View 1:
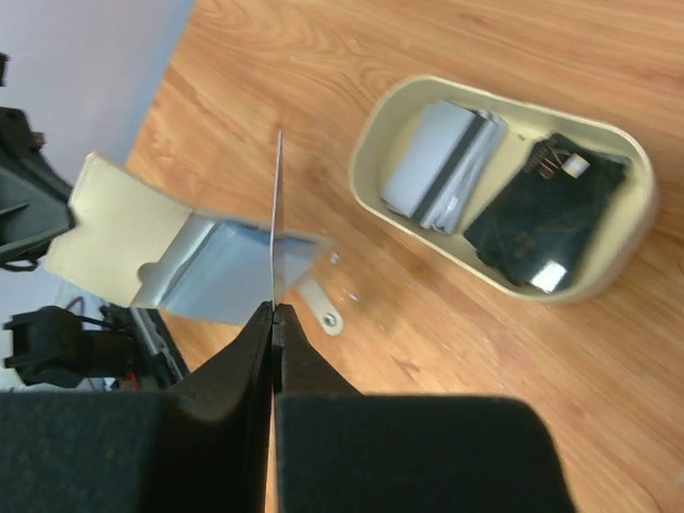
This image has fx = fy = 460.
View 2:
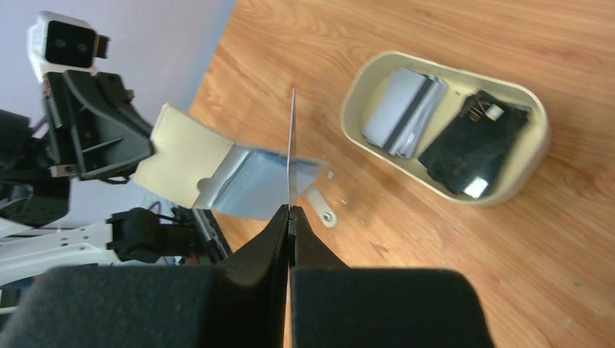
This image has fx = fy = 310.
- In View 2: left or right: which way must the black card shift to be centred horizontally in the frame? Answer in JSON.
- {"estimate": "left"}
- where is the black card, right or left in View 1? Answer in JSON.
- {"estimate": "right"}
